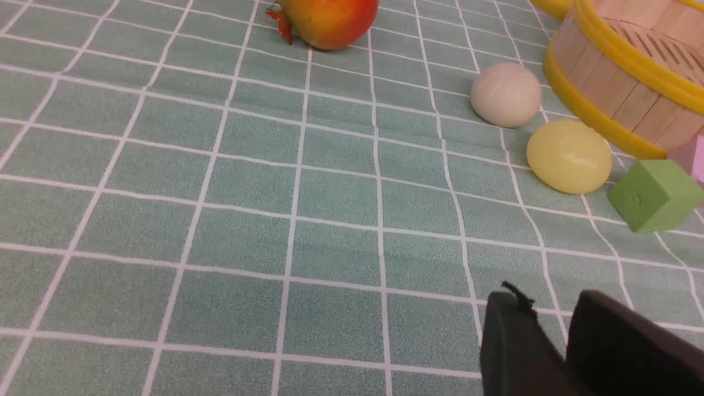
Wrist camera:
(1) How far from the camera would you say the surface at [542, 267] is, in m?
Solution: 0.274
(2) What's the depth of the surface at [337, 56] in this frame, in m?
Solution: 0.375
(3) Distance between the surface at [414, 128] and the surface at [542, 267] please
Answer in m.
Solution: 0.123
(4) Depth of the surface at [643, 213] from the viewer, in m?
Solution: 0.315
